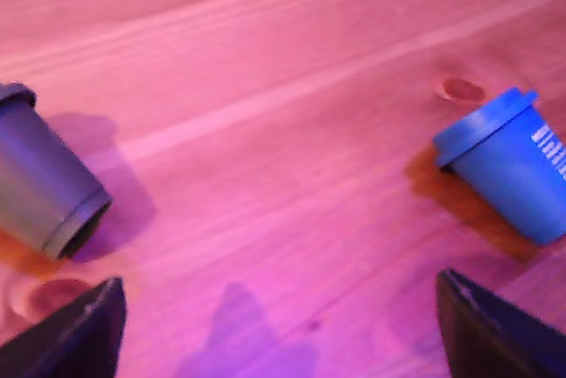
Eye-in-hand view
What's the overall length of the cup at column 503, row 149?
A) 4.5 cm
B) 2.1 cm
A
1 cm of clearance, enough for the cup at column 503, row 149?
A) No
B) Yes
A
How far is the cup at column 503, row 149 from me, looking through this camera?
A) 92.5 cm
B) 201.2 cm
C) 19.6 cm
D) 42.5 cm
C
